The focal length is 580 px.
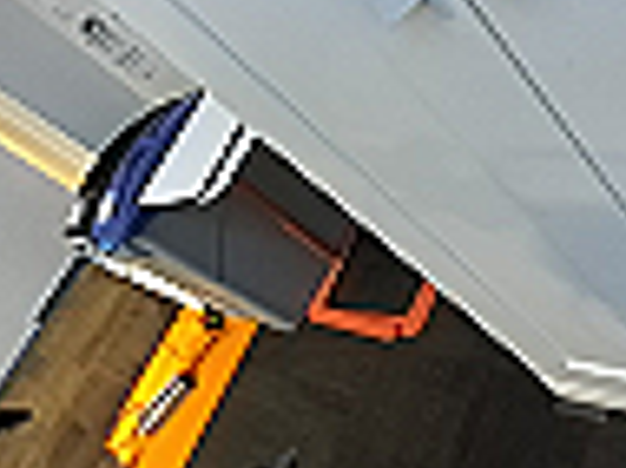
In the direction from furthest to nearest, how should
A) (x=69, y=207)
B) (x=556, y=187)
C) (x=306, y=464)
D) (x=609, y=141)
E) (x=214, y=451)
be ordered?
(x=69, y=207) > (x=214, y=451) > (x=306, y=464) > (x=556, y=187) > (x=609, y=141)

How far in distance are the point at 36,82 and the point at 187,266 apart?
0.737 metres

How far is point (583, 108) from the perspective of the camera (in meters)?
0.402

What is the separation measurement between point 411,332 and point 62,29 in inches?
53.01

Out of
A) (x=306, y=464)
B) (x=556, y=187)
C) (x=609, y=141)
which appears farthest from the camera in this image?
(x=306, y=464)

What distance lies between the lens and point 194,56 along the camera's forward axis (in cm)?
62.9

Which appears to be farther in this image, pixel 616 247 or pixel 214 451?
pixel 214 451

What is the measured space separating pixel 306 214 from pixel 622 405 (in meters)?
1.016

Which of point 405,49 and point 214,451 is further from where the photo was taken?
point 214,451

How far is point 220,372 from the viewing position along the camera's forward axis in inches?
76.69

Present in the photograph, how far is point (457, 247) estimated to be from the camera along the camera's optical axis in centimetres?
73.6

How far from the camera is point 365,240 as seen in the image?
175.7 cm

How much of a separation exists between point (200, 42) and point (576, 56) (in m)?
0.384

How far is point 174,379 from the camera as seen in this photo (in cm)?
203.5

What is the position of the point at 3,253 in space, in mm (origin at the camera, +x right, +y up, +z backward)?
(-1016, -62, -2032)

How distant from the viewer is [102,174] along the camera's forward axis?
1827 millimetres

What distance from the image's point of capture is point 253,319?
1924 mm

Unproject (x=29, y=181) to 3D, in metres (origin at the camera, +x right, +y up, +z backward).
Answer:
(-0.956, 0.183, -2.070)

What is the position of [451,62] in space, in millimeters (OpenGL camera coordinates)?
(108, 134, -435)

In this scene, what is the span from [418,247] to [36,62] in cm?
142.9

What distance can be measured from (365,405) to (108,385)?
1.424 m

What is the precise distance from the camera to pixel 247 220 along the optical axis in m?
1.618

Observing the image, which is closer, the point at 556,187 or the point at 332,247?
the point at 556,187
